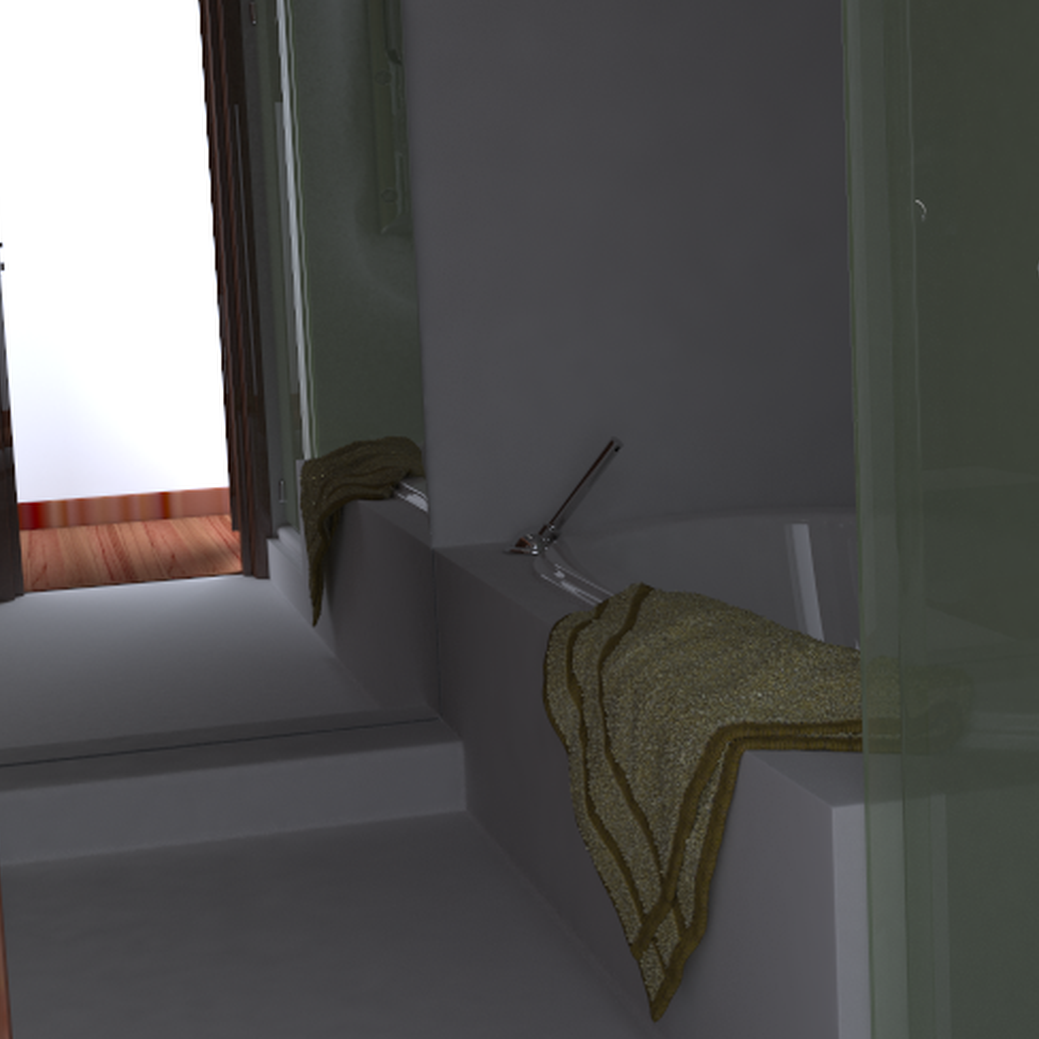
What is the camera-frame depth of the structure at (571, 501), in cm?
341.3
